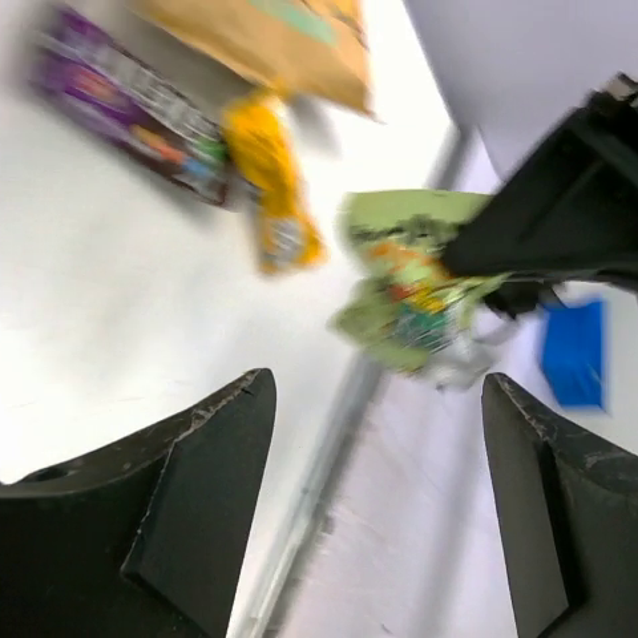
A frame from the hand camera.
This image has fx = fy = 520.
Give the pixel coordinates of the dark purple bar. (128,100)
